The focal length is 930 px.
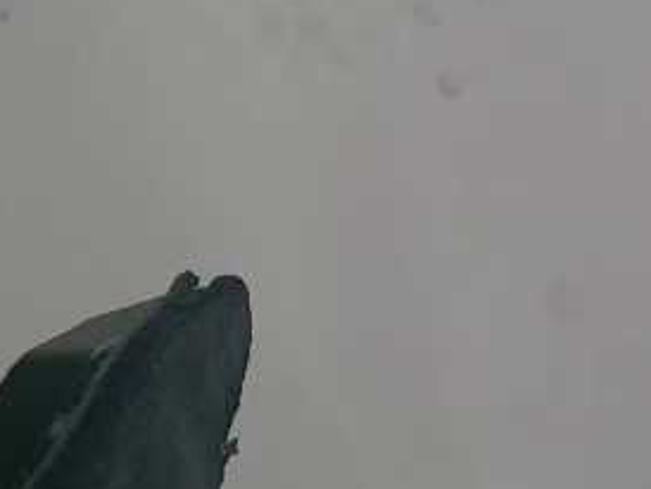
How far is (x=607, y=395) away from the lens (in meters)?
0.210

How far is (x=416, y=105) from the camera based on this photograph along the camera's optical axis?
0.717 feet

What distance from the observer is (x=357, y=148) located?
0.687ft

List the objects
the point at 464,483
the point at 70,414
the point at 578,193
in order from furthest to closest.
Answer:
1. the point at 578,193
2. the point at 464,483
3. the point at 70,414

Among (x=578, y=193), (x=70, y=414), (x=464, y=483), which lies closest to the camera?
(x=70, y=414)

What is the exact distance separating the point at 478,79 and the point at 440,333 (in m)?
0.067

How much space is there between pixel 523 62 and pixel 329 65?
5.4 centimetres

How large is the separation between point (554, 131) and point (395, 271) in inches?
2.45

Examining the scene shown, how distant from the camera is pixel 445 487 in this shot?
18.7 centimetres

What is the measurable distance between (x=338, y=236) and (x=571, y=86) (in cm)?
8.2

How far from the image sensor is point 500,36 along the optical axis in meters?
0.235

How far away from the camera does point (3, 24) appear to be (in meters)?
0.188

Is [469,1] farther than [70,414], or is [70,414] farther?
[469,1]

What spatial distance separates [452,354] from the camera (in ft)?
0.653

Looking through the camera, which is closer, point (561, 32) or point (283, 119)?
point (283, 119)

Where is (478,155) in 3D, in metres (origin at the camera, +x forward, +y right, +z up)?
(0.221, 0.036, 0.021)

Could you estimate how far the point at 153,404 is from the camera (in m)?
0.078

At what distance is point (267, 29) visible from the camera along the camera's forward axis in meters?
0.211

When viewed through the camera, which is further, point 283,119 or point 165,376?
point 283,119

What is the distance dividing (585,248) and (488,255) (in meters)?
0.028

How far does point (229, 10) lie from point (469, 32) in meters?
0.061

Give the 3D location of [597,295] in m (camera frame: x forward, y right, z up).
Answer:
(0.219, 0.065, -0.012)

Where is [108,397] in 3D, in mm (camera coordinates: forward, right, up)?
(72, -15, -11)
